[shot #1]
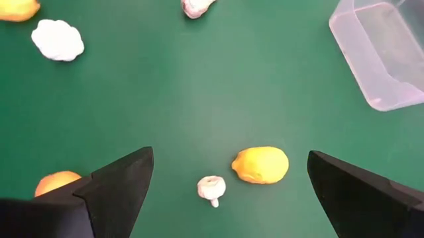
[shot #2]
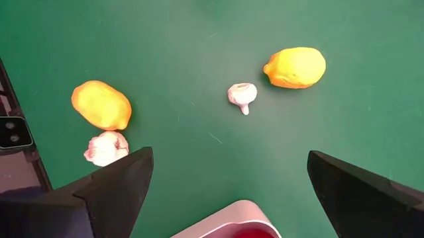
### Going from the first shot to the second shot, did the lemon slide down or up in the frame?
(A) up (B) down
A

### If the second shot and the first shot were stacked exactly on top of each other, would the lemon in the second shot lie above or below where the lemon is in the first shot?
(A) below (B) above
B

